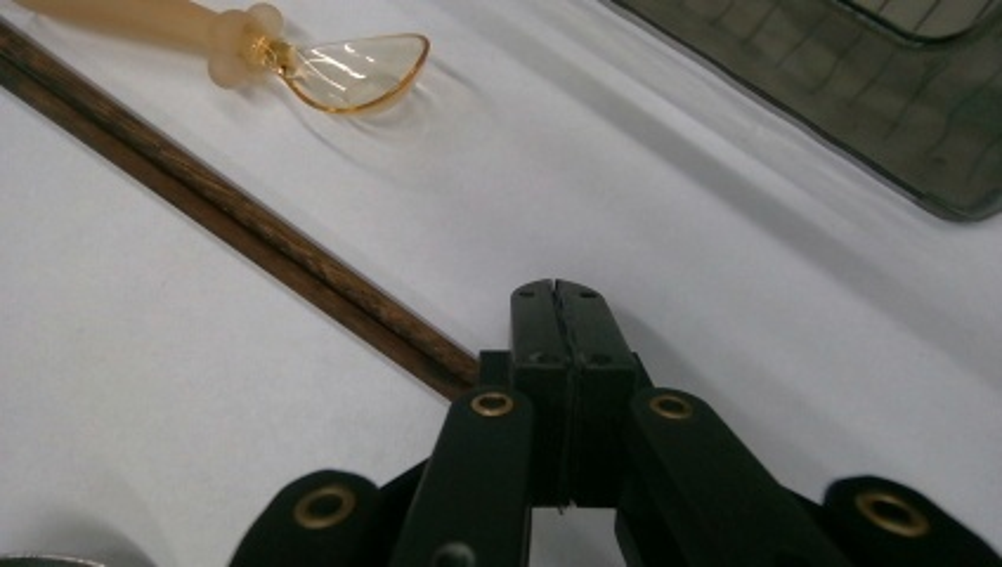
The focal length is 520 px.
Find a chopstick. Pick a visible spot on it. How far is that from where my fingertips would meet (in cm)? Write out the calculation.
Where the fingertips would meet: pixel (541, 313), depth ≈ 11.2 cm
Chopstick: pixel (46, 86), depth ≈ 13.9 cm
Ahead = object depth − fingertip depth = 13.9 − 11.2 = 2.7 cm
Right of the fingertips ≈ -13.2 cm
Down from the fingertips ≈ -6.0 cm
Total distance = √(ahead² + right² + down²) = √(2.7² + (-13.2)² + (-6.0)²) = 14.7 cm
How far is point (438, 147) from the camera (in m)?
0.129
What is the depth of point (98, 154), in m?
0.131
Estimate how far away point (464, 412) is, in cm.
6.7
